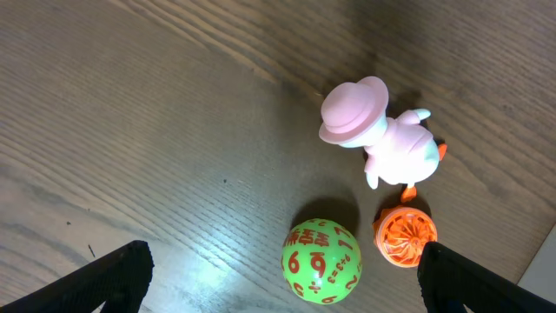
Measured from the camera, the spot at column 274, row 217 is 27 centimetres away.
Of the spot at column 37, row 229 and the spot at column 103, row 281, the one farther from the camera is the spot at column 37, row 229.
Measured point to point, the spot at column 97, row 23 and the spot at column 391, row 226 are 33 centimetres apart.
The z-distance from the camera to the spot at column 97, row 23 is 27 centimetres.
In camera coordinates, the spot at column 341, row 49 has a depth of 27 centimetres.
The range from the camera to the spot at column 391, row 226 is 24 centimetres.
Along the camera's viewing axis, the spot at column 526, row 41 is 26 centimetres out.
The spot at column 341, row 49 and the spot at column 37, row 229 sit about 34 centimetres from each other.
